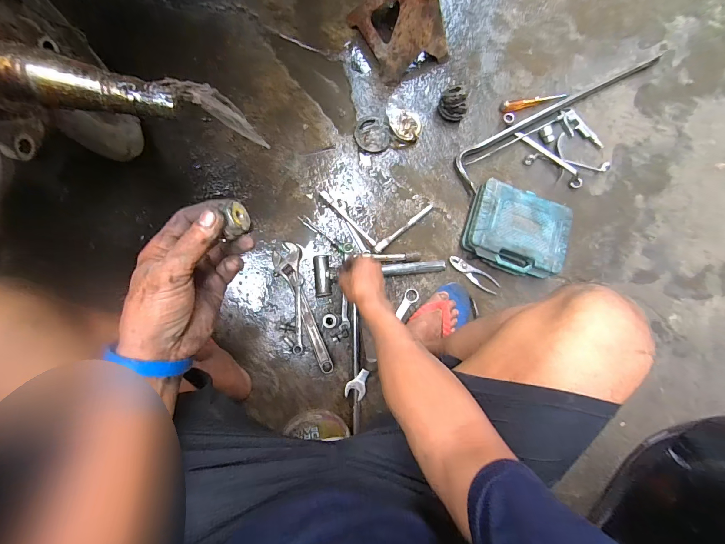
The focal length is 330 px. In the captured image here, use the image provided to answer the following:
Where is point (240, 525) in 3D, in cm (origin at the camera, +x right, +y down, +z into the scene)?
(-11.7, 24.4, 31.6)

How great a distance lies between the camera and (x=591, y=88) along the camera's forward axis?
0.875 metres

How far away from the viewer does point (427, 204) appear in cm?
79.3

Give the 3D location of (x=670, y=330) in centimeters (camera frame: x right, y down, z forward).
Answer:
(80.6, 15.2, 86.3)

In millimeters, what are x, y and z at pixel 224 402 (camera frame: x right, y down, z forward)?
(-179, 169, 428)

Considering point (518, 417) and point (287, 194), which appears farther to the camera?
point (287, 194)

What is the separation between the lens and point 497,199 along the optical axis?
2.507 ft

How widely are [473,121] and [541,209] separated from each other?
277 millimetres

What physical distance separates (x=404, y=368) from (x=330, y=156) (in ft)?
1.736

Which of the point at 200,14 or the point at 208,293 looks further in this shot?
the point at 200,14

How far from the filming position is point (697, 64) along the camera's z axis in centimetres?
92.4

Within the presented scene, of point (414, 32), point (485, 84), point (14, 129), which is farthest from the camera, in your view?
point (485, 84)

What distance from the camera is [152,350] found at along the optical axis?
0.255 meters

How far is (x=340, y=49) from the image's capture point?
2.523 ft

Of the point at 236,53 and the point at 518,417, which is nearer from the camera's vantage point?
the point at 518,417

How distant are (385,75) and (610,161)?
2.062ft

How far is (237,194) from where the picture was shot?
0.737 meters

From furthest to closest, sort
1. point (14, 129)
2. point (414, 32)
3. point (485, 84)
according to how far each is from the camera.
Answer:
1. point (485, 84)
2. point (414, 32)
3. point (14, 129)

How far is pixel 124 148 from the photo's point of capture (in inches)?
21.79

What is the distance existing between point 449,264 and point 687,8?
3.492 feet

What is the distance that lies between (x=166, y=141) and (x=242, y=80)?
216mm

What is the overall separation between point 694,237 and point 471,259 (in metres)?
0.656

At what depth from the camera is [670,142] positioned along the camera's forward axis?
891 mm
